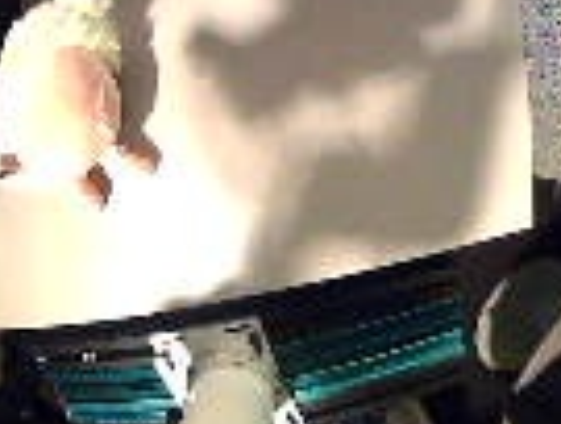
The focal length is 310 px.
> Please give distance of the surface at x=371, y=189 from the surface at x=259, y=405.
The distance is about 0.25 m.
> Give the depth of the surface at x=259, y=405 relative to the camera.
0.31 m from the camera.
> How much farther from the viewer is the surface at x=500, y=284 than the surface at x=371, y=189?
I'd say 0.80 m.
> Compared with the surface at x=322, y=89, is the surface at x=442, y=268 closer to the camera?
No.
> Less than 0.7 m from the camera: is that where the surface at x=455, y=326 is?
Yes.
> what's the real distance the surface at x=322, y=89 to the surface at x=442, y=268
Somewhere around 0.23 m.
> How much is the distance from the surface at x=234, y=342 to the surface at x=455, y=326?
Roughly 0.26 m in a straight line.
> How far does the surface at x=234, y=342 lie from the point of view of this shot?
Maybe 0.34 m.
